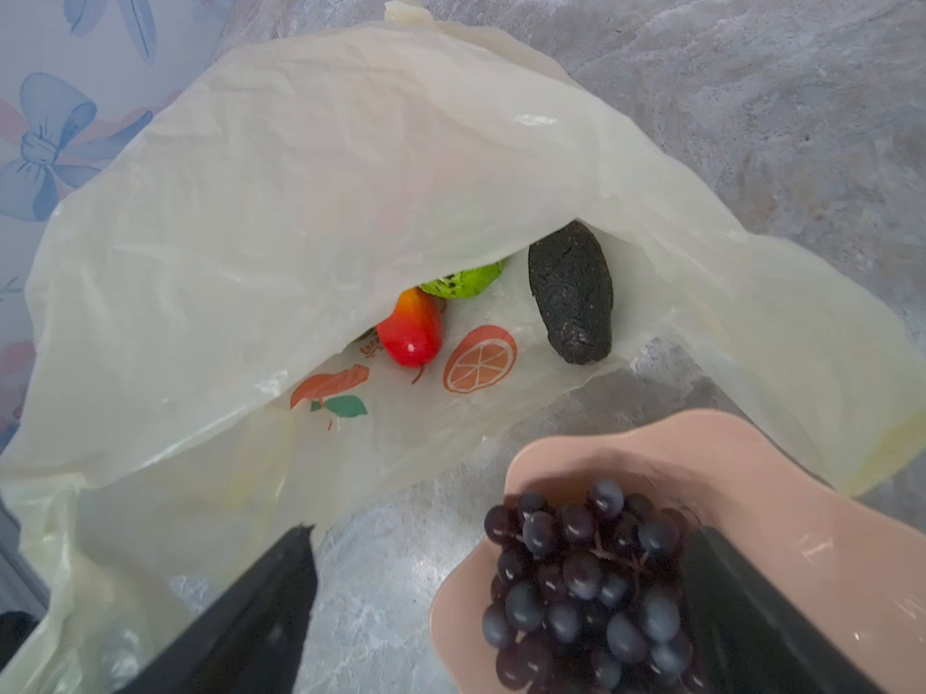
- What is the full left/right, up/down, forward/back move of the jaws toward the dish near (870, 556), in metres? Round it. Answer in a sentence.
- You'd move 0.17 m right, 0.11 m down and 0.08 m forward.
- Find the left/right offset of the red-yellow mango near (410, 328) relative to the tips of the gripper. Answer in metres. Round it. Tell me briefly.
- Looks like 0.07 m left.
- sideways offset the avocado near (573, 292) vs gripper
Answer in metres. Round it. Tell me briefly.
- 0.04 m right to line up with the avocado near (573, 292).
- How much more forward travel do the fingers need to be level with the red-yellow mango near (410, 328), in metres? Round it. Tell me briefly.
- About 0.21 m along the axis.
- How much more forward travel do the fingers need to be level with the avocado near (573, 292), in metres? Round it. Tell me briefly.
- 0.18 m or so.
